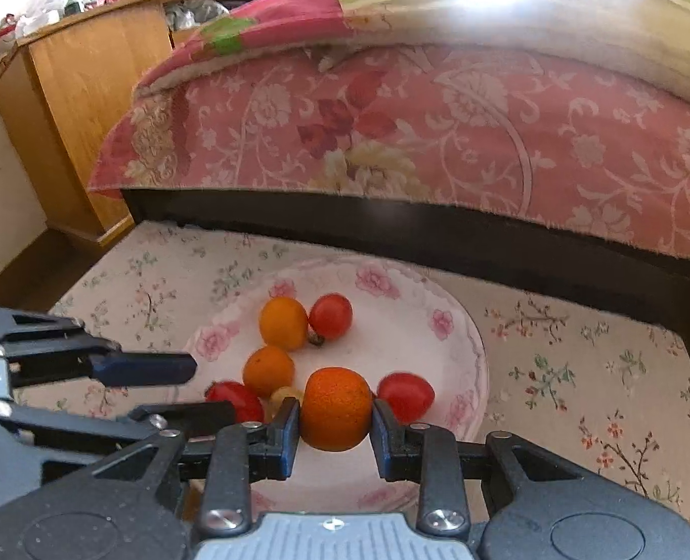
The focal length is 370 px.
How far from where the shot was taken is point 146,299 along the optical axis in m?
0.318

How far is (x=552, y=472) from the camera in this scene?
6.8cm

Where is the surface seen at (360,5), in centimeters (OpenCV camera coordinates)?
(1.3, -19.6, 21.5)

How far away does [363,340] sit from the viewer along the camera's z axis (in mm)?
239

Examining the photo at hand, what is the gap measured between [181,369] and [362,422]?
112 millimetres

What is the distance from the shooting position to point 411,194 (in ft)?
0.869

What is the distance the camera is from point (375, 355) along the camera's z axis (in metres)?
0.229

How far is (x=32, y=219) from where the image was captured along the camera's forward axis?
0.868 m

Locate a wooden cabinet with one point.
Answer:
(75, 111)

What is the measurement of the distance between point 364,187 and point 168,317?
0.635 ft

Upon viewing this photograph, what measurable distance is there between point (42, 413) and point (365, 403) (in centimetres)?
11.6

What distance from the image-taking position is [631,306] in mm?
217

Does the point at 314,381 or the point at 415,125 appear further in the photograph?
the point at 415,125

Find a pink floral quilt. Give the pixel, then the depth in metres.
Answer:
(430, 120), 0.238 metres

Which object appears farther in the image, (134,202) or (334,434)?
(134,202)

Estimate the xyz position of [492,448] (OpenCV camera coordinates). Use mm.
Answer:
(37, 40, 81)

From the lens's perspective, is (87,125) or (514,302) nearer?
(514,302)

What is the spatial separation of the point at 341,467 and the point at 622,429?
168mm

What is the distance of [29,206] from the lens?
0.849m
